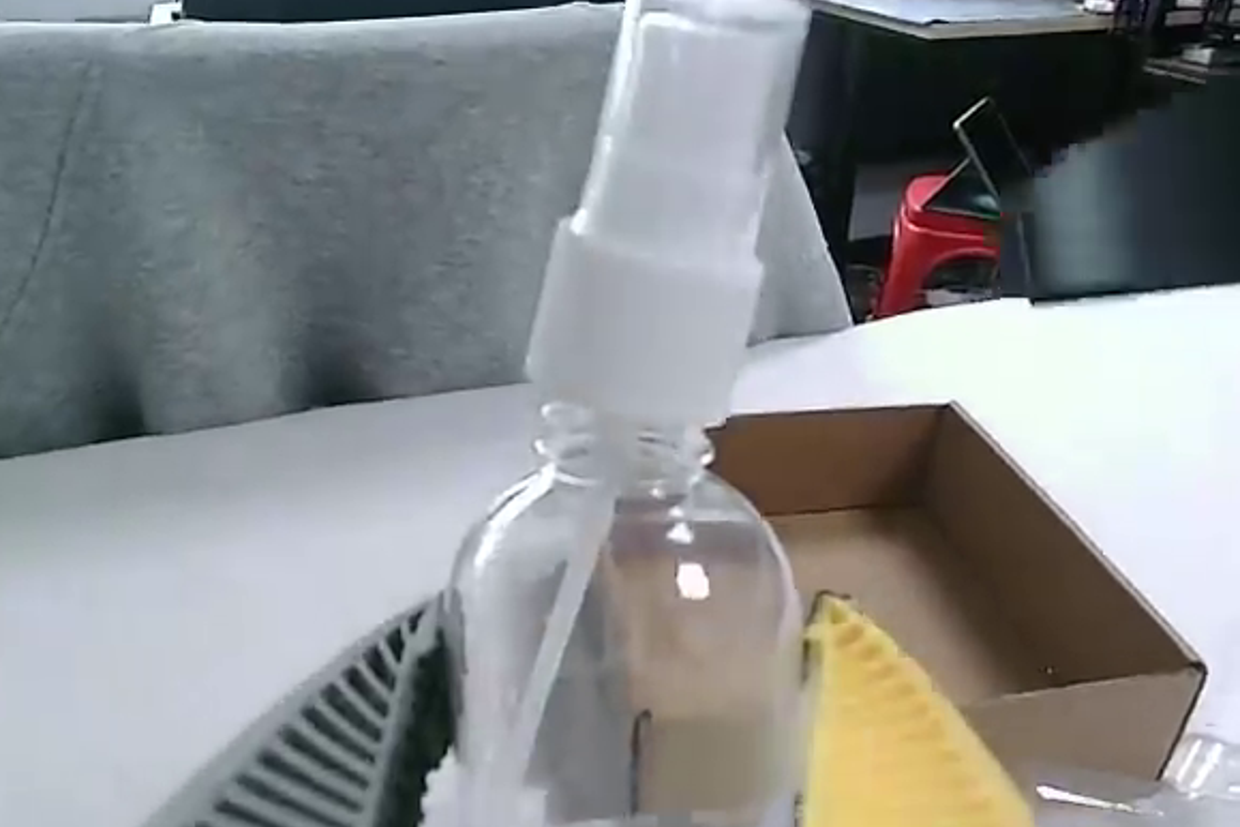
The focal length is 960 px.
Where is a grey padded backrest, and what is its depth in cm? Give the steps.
Position in the image: (172, 226)
Opposite edges: (241, 26), (250, 418)
Span in the image = √((250 - 241)² + (418 - 26)²) = 392 px
Actual span ≈ 18.7 cm
Depth = focal length · actual span / span in the image = 960 · 18.7 / 392 = 45.8 cm
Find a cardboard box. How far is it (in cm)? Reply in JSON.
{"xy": [900, 508], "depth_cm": 41.6}
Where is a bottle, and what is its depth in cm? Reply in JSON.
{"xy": [624, 615], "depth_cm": 10.1}
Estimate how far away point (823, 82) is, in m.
1.875
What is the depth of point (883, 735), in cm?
9.6
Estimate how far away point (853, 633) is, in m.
0.112
